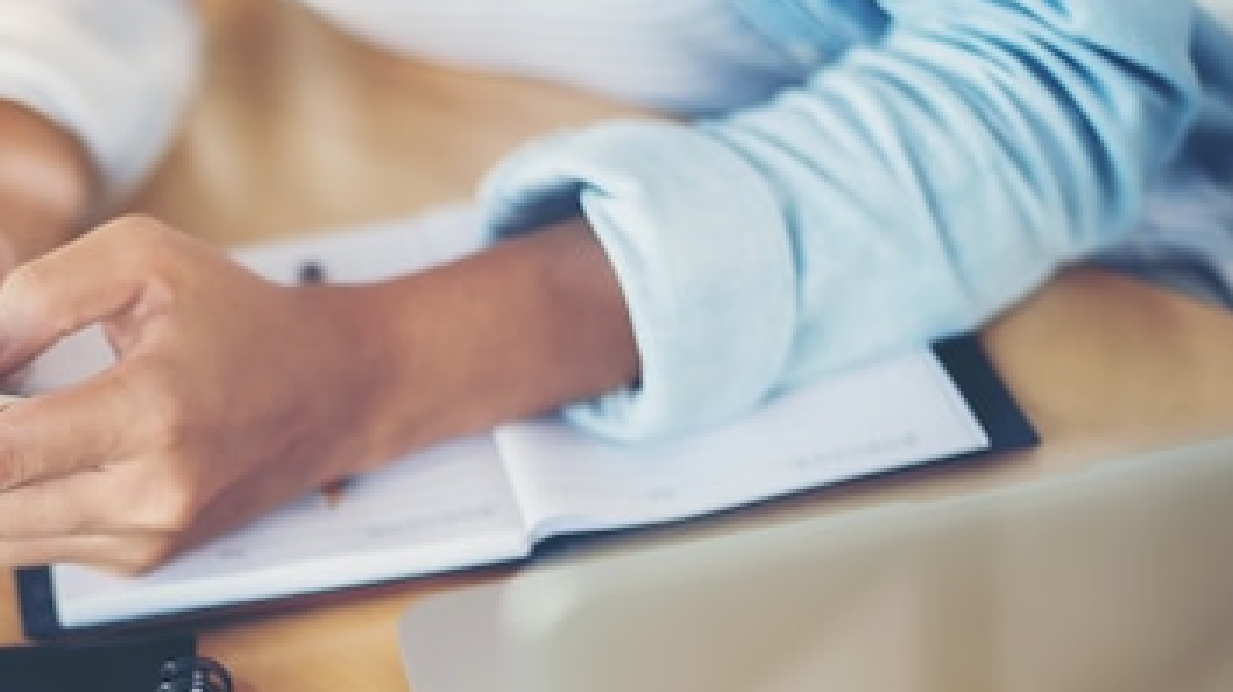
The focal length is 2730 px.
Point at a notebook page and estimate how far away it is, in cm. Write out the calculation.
Position in the image: (742, 452)
Opposite edges: (518, 494), (969, 407)
Size in pixels = sqrt((969 - 518)^2 + (494 - 407)^2) = 459 px
True size ≈ 13.9 cm
Depth = focal length * true size / size in pixels = 2730 * 13.9 / 459 = 82.7 cm
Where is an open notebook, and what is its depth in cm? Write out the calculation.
Position in the image: (529, 466)
Opposite edges: (19, 578), (1004, 396)
Size in pixels = sqrt((1004 - 19)^2 + (578 - 396)^2) = 1002 px
True size ≈ 30.3 cm
Depth = focal length * true size / size in pixels = 2730 * 30.3 / 1002 = 82.6 cm
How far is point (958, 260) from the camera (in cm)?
84.1
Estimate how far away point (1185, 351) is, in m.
0.848
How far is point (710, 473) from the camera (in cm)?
82.3
